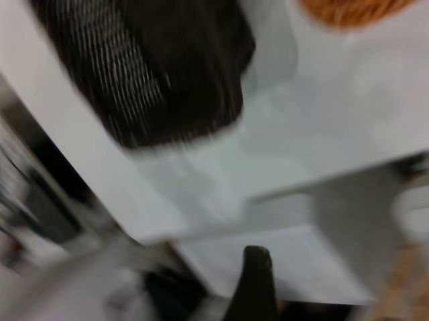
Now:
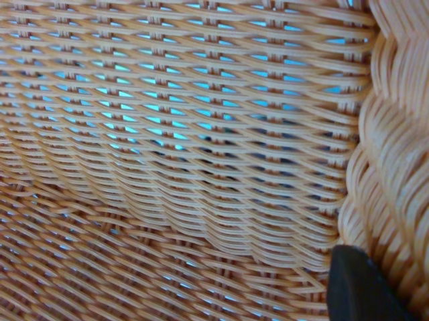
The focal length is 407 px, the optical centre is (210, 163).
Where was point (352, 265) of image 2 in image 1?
on the gripper
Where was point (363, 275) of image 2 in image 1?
on the gripper
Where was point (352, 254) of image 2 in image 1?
on the gripper
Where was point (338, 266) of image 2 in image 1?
on the gripper
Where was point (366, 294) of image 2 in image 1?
on the gripper
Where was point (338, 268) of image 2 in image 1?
on the gripper
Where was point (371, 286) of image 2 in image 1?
on the gripper
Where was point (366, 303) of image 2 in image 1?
on the gripper
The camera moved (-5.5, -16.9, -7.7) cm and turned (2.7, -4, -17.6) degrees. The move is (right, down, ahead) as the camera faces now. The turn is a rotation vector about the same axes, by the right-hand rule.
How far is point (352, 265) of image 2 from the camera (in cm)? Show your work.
In image 1: it moves with the camera, so can't triangulate
Depth ≈ 10.9 cm
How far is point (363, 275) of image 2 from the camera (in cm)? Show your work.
In image 1: it moves with the camera, so can't triangulate
Depth ≈ 10.4 cm
